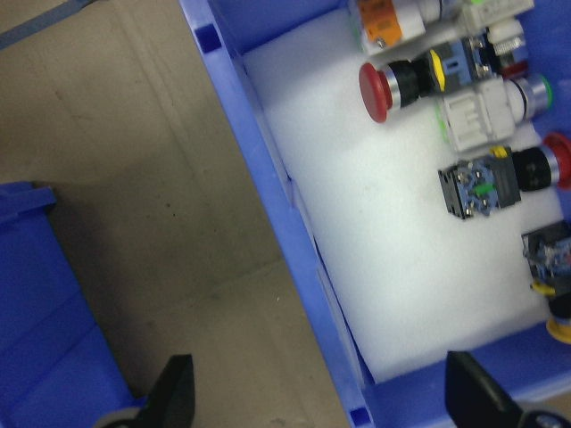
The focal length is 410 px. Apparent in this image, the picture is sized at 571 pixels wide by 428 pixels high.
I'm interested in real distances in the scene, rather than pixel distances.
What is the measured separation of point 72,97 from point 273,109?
150 mm

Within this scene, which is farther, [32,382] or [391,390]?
[391,390]

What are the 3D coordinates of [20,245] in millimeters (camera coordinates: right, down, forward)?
(-177, 21, 271)

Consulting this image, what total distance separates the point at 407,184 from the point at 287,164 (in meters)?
0.087

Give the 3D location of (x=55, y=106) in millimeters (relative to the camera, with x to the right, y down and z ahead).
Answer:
(-172, -79, 303)

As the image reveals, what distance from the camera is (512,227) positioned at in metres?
0.301

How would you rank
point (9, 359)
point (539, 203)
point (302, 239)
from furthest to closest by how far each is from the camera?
point (539, 203) → point (9, 359) → point (302, 239)

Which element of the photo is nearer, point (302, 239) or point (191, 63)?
point (302, 239)

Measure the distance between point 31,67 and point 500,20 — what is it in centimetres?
31.7

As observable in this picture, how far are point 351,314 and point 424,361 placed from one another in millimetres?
70

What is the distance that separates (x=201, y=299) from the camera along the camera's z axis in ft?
1.084

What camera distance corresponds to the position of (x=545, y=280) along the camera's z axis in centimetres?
29.2

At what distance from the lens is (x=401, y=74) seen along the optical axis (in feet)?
0.807

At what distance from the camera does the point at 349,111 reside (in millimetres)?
285

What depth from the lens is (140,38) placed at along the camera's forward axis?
294 mm

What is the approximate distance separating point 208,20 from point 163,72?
14.7 centimetres

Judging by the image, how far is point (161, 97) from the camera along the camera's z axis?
0.302 m

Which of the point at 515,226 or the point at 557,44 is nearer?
the point at 557,44

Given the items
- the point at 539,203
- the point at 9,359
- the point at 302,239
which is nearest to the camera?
the point at 302,239

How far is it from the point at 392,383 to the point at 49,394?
235 mm

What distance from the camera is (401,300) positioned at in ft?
1.017

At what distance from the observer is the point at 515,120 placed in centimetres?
25.7

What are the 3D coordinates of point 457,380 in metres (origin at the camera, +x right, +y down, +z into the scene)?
(0.055, 0.055, 0.136)
